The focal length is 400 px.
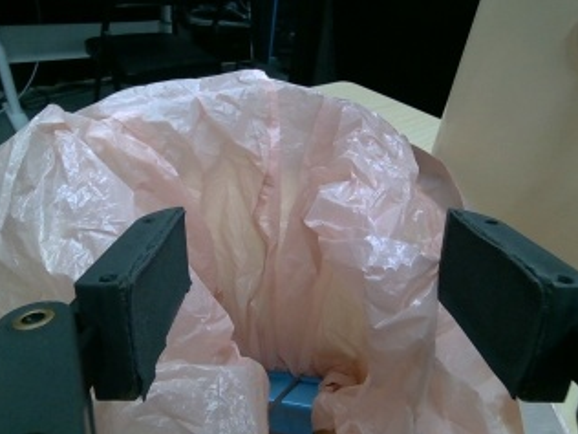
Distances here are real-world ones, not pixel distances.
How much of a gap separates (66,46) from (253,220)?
6.551 feet

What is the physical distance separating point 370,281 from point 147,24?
196.2cm

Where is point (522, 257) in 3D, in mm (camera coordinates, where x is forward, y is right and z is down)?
(79, 46, 8)

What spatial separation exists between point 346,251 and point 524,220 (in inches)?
4.22

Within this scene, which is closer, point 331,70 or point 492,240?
point 492,240

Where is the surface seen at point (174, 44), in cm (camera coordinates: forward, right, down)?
(155.6, -45.2, -68.0)

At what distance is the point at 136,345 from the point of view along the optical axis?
0.229ft

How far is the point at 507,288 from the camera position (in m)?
0.080

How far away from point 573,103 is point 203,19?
6.729ft

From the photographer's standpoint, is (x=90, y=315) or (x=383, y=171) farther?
(x=383, y=171)

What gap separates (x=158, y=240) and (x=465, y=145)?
18.1 cm

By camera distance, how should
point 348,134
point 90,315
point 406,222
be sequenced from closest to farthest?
1. point 90,315
2. point 406,222
3. point 348,134

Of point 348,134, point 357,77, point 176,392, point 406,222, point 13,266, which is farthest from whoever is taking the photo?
point 357,77

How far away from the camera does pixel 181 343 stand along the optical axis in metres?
0.128

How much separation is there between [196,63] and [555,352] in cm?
154.9

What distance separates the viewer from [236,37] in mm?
2253

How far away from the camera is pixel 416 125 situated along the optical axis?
656 millimetres

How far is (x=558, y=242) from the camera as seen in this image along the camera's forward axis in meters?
0.196

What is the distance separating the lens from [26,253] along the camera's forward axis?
0.386 feet

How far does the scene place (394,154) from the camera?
19.6 cm

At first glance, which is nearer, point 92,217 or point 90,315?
point 90,315

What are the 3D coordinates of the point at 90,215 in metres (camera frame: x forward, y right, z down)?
(0.131, -0.066, -0.001)

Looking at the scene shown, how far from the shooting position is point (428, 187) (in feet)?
0.622
